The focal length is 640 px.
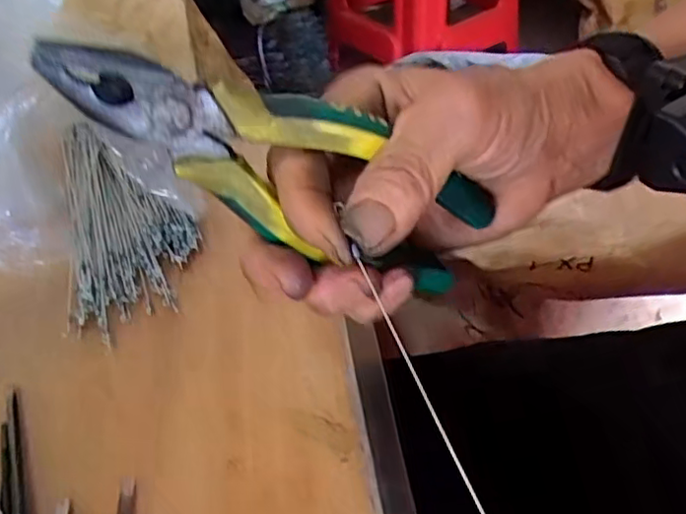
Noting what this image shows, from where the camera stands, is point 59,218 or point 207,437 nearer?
point 207,437

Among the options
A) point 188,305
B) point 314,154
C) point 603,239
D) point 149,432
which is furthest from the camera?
point 603,239

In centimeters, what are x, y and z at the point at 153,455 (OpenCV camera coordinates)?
(-7.7, 8.0, 26.0)

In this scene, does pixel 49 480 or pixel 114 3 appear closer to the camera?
pixel 49 480

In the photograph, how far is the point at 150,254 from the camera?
1.093ft

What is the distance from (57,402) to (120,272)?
0.245ft

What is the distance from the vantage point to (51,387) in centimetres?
28.4

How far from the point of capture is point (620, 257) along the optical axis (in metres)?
0.447

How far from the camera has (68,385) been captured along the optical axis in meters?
0.284

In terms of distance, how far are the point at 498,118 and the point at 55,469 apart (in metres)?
0.215

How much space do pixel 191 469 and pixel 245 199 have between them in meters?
0.119

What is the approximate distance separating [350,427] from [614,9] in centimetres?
164.5

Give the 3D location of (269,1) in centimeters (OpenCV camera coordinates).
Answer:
(-22.4, -77.9, 196.1)

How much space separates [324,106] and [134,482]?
0.162 m

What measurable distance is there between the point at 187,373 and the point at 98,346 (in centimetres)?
4.9

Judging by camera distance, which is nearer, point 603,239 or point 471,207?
point 471,207

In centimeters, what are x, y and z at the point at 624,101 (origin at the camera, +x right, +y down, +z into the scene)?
(11.5, -6.3, 26.2)

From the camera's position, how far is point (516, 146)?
219mm

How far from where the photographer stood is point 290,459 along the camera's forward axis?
0.834 ft

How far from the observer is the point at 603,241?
0.442 m

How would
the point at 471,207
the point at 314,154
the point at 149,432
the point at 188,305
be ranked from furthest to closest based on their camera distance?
the point at 188,305 → the point at 149,432 → the point at 471,207 → the point at 314,154

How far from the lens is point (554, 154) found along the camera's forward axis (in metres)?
0.241

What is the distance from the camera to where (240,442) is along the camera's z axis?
0.260 meters
